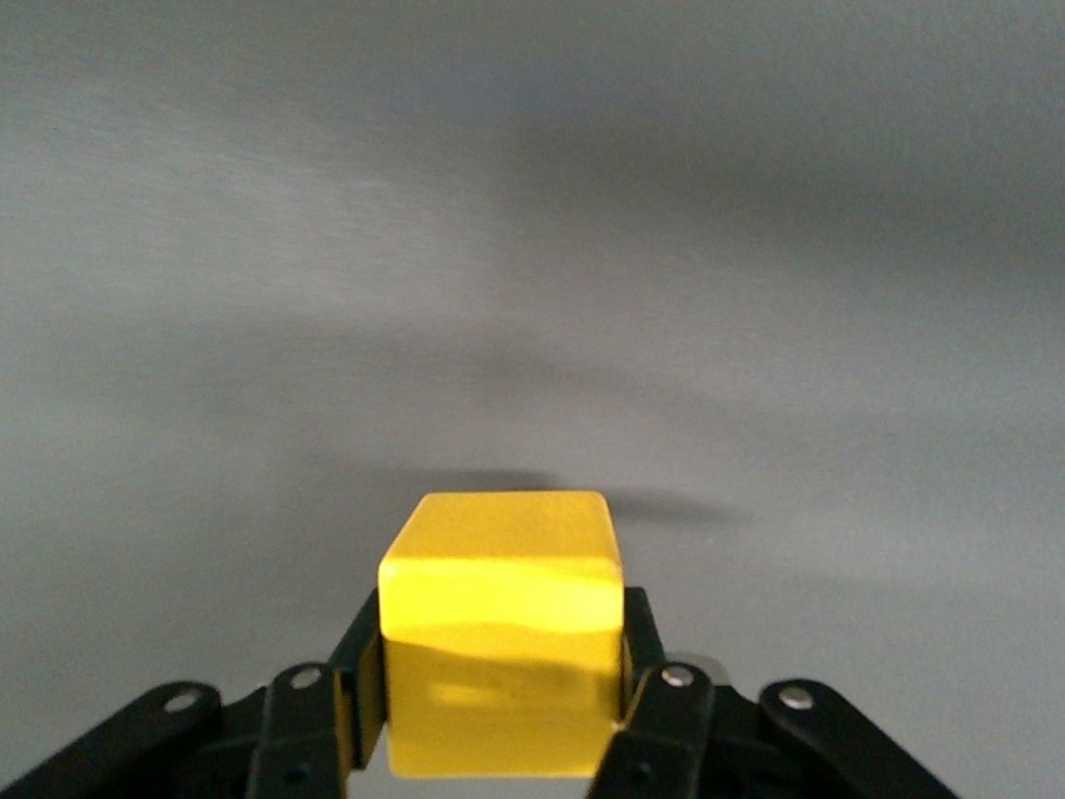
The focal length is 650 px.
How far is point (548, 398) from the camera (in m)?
0.204
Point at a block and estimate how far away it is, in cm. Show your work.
Pixel: (500, 626)
Endpoints: (381, 634), (624, 634)
Size in the image = 624 − 381 = 243 px
Real size ≈ 4.8 cm
Distance = focal length × real size / size in the image = 650 × 4.8 / 243 = 12.8 cm
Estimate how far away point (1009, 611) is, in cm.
21.7
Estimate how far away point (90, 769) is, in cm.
9.2
